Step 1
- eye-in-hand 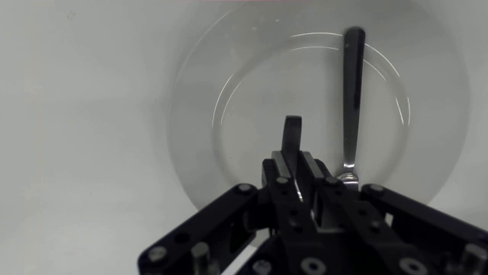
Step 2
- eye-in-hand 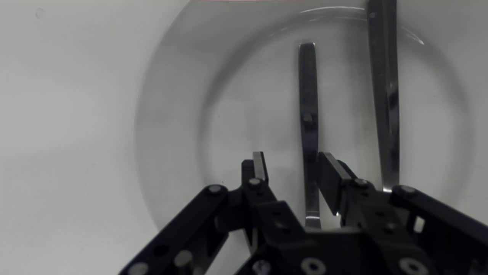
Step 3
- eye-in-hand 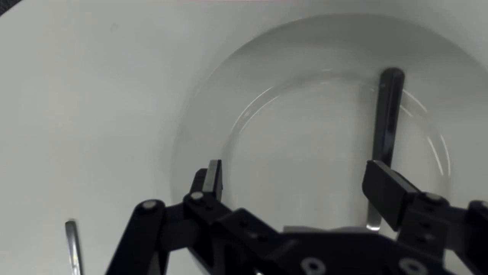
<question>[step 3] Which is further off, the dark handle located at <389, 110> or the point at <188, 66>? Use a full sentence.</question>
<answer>Ranking the dark handle located at <389, 110> and the point at <188, 66> by depth, the farther comes out as the point at <188, 66>.</answer>
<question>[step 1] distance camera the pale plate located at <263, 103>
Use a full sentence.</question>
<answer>Seen from the camera, the pale plate located at <263, 103> lies at a depth of 23.8 cm.</answer>
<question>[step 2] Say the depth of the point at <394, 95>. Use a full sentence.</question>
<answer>From where the picture was taken, the point at <394, 95> is about 16.0 cm away.</answer>
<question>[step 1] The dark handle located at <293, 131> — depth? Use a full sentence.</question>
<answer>The range from the camera to the dark handle located at <293, 131> is 16.2 cm.</answer>
